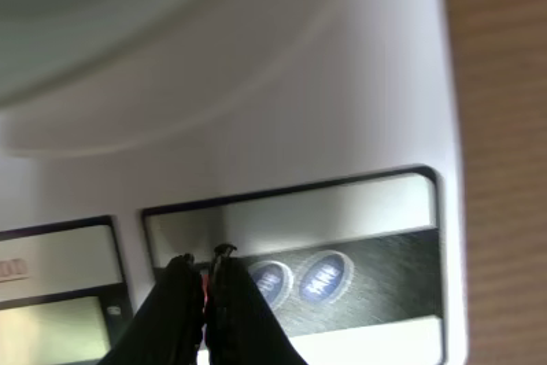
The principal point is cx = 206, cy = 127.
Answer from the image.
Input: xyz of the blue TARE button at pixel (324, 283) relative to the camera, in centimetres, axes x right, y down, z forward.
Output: (2.7, 3.7, 10.5)
